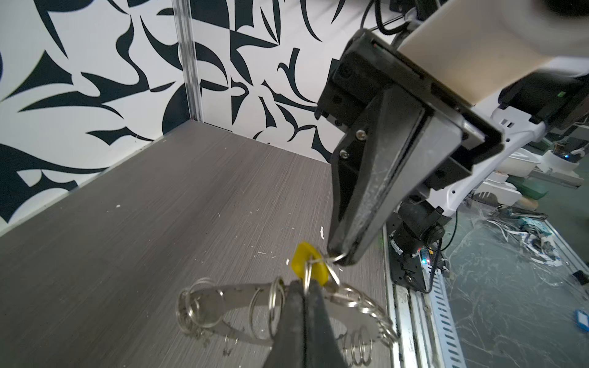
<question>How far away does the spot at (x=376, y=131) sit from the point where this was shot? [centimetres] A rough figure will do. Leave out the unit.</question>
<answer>10</answer>
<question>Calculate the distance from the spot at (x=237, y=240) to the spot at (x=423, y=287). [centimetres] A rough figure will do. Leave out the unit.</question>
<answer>40</answer>
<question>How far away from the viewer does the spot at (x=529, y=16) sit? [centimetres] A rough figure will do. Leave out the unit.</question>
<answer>7</answer>
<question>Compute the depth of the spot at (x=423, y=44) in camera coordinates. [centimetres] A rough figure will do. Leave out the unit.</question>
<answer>10</answer>
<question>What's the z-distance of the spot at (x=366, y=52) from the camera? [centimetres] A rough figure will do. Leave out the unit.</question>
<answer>10</answer>
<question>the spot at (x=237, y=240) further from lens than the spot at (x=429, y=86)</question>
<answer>yes</answer>
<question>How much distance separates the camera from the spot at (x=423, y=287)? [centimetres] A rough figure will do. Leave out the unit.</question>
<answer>43</answer>
